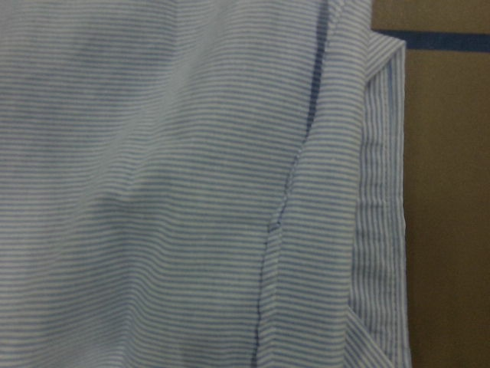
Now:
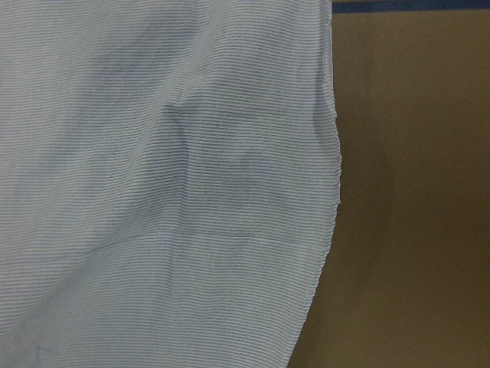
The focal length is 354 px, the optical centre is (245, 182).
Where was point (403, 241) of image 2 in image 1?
out of view
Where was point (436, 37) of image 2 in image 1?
out of view
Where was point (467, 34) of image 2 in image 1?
out of view
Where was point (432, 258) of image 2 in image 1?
out of view
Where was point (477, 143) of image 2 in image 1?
out of view
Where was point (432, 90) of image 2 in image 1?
out of view
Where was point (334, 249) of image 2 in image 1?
out of view
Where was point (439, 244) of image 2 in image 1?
out of view
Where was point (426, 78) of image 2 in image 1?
out of view
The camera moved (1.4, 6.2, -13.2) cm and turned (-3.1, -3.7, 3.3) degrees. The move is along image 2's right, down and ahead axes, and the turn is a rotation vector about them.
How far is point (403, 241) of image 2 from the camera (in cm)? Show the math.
Match in image 1: out of view, so can't triangulate
Depth: about 29.2 cm
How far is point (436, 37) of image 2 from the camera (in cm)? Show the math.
Match in image 1: out of view, so can't triangulate
Depth: about 29.3 cm
